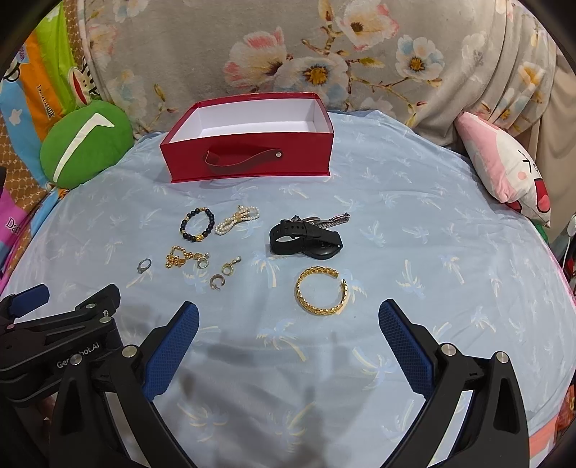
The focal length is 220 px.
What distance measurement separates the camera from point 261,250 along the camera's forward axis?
0.284 m

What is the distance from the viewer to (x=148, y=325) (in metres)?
0.204

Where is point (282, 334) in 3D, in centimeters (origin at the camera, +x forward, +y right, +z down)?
(20.9, -0.7, 9.2)

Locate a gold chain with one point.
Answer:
[178, 257]

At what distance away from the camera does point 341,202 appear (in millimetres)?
360

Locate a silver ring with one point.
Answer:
(144, 265)

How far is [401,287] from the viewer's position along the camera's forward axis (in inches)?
9.67

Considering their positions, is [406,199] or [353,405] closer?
[353,405]

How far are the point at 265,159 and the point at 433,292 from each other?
339 mm

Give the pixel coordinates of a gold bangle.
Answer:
(321, 291)

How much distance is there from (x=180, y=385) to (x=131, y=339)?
3.28 inches

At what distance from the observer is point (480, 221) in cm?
34.6

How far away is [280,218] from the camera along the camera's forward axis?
0.330 metres

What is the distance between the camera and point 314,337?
207 mm

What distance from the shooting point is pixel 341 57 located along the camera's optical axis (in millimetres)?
443

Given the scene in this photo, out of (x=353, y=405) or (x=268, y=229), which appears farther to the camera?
(x=268, y=229)

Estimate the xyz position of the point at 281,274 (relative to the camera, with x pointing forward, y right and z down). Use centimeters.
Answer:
(26.1, -1.0, 3.8)

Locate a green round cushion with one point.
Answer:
(85,144)

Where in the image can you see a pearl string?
(238, 220)

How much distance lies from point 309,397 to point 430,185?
0.475 meters

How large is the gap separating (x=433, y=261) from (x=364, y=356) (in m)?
0.178

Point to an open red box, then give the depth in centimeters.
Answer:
(248, 164), 36.7 centimeters
